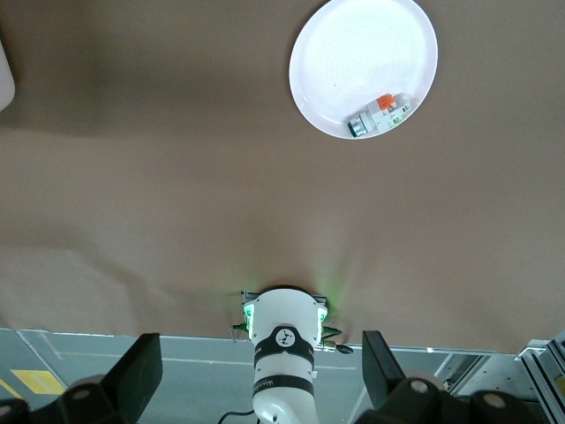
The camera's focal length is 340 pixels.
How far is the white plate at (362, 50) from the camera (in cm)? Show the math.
True size ~ 18.6 cm
Opposite edges: (290, 69), (435, 69)
Apparent size = 435 - 290 = 145 px
Distance from the camera = focal length * true size / apparent size = 340 * 18.6 / 145 = 43.6 cm
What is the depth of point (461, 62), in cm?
43.7
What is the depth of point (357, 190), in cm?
57.0
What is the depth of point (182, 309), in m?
0.805
